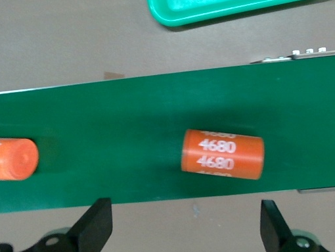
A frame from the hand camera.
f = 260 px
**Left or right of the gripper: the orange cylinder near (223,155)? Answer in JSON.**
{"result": "right"}

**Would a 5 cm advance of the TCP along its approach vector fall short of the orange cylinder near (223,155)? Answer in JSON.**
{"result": true}

